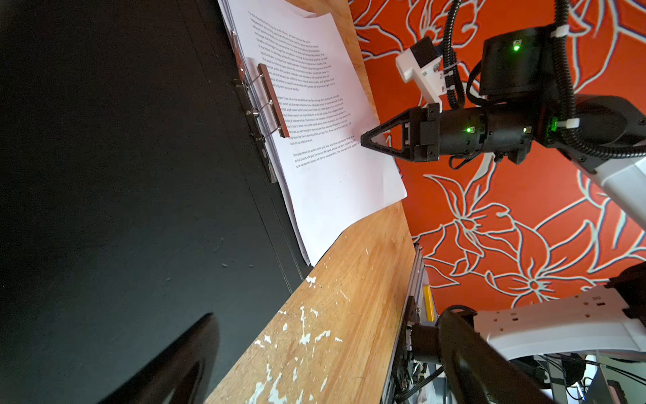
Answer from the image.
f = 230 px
The off-center distance of the shiny metal spine clip at pixel 273,101 from the gripper centerline is two inches left.
To face the shiny metal spine clip at pixel 273,101 head-on, the arm should shift in its camera frame up.
In the pointing direction, the distance still to close between the jaws and the shiny metal spine clip at pixel 273,101 is seven inches.
